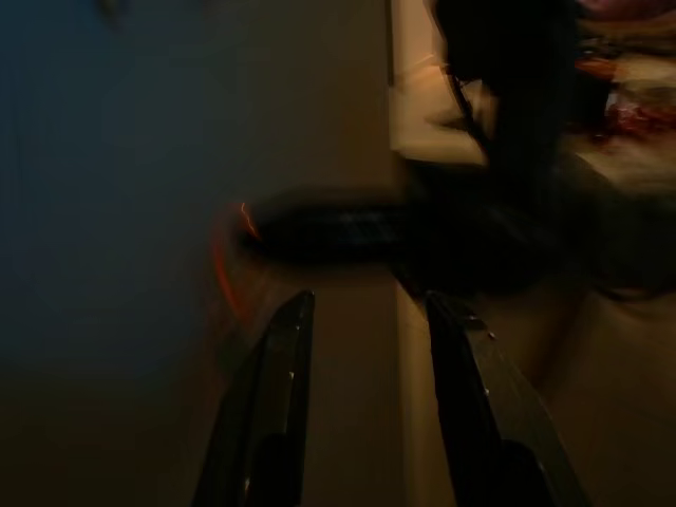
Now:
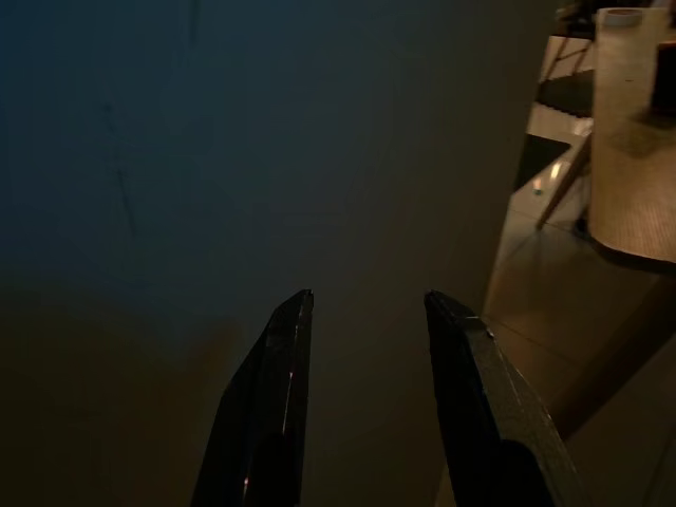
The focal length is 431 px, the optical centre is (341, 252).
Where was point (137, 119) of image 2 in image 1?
out of view
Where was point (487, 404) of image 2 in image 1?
on the gripper
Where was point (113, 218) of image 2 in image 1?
out of view
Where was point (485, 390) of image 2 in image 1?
on the gripper
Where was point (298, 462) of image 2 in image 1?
on the gripper
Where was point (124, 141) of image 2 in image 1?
out of view
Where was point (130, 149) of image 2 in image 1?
out of view
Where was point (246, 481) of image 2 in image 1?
on the gripper
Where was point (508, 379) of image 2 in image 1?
on the gripper
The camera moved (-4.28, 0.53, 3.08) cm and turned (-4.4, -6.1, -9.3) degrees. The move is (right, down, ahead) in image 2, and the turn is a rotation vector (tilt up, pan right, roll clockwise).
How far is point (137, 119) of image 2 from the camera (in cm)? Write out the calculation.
Same point in image 1: out of view, so can't triangulate
Estimated depth ≈ 12.4 cm
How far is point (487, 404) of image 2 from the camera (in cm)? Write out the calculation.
Same point in image 1: it moves with the camera, so can't triangulate
Estimated depth ≈ 7.0 cm
